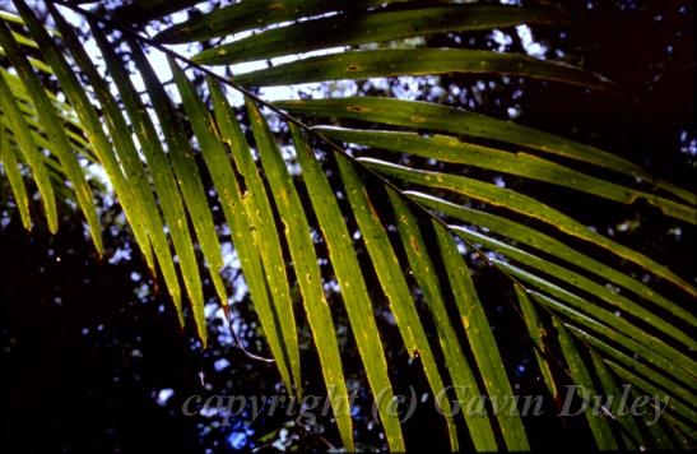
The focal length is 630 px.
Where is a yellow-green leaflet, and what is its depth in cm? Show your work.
Pixel: (473, 130)
Opposite edges: (274, 103), (695, 195)
Size in pixels = sqrt((695 - 274)^2 + (195 - 103)^2) = 431 px
Real size: about 44.0 cm
Depth = focal length * real size / size in pixels = 630 * 44.0 / 431 = 64.3 cm
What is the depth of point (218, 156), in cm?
64.7
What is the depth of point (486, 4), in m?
0.586
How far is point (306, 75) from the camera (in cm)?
65.5
